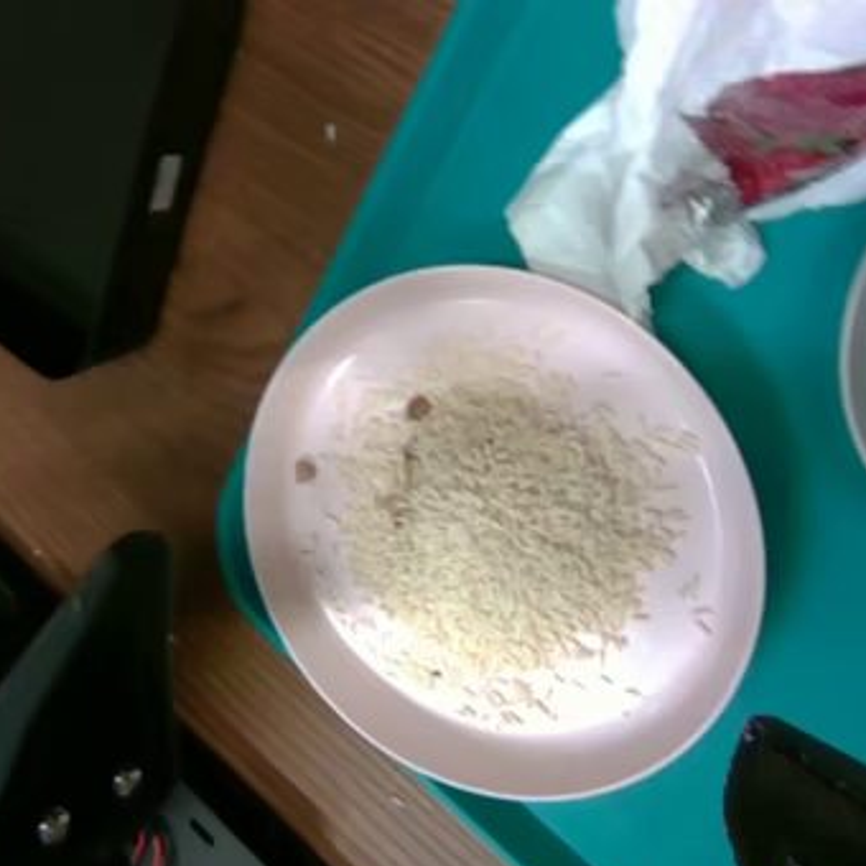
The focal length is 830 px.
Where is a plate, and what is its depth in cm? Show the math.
Location: (497, 306)
Endpoints: (504, 271), (504, 795)
Apparent size = 795 − 271 = 524 px
Real size ≈ 18.3 cm
Depth = focal length × real size ÷ apparent size = 830 × 18.3 ÷ 524 = 29.0 cm
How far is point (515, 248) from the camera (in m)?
0.27
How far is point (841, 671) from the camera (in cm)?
24.5
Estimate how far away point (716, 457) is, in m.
0.24
